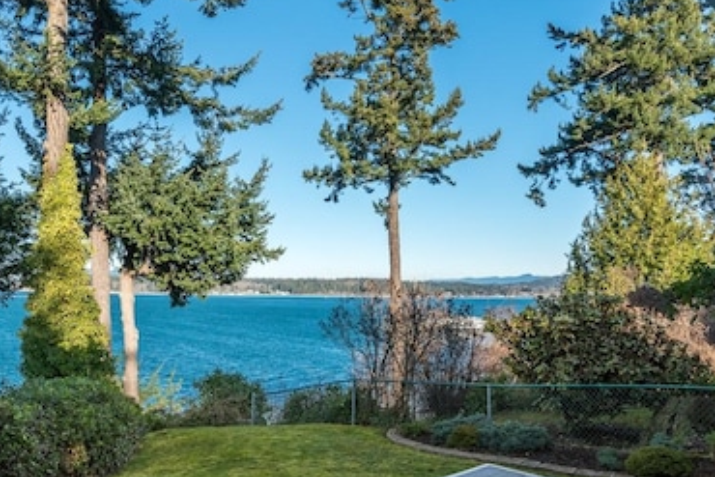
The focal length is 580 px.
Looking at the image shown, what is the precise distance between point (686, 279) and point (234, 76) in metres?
10.6

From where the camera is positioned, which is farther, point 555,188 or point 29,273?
point 555,188

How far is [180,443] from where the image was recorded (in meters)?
7.94

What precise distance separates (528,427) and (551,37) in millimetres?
14313

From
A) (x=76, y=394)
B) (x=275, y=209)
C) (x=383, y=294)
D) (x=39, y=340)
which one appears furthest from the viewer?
(x=275, y=209)

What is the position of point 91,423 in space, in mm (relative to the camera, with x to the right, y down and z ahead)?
(-3044, 2120, 6207)

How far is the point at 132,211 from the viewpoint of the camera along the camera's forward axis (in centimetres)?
1210

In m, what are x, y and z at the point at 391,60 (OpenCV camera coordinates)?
(0.81, -4.80, 16.41)

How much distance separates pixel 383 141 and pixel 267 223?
4.25 meters

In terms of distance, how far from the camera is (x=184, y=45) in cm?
1325

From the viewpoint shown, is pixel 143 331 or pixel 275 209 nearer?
pixel 275 209

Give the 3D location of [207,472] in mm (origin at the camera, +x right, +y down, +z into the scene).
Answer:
(-1680, 2607, 6168)

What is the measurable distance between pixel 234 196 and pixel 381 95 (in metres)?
5.31

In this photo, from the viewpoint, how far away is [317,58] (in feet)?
53.6

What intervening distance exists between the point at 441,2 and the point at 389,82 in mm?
2613

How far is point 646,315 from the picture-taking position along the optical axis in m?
9.75

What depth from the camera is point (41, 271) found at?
8.71 meters

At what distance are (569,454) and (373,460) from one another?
2.31 m

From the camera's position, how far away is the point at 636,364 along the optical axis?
8807mm

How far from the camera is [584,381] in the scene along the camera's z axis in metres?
8.77

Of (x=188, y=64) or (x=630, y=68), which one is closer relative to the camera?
(x=188, y=64)

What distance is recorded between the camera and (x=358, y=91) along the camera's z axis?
16.2 m

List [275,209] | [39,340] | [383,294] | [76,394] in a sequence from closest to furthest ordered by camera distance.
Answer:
[76,394], [39,340], [383,294], [275,209]
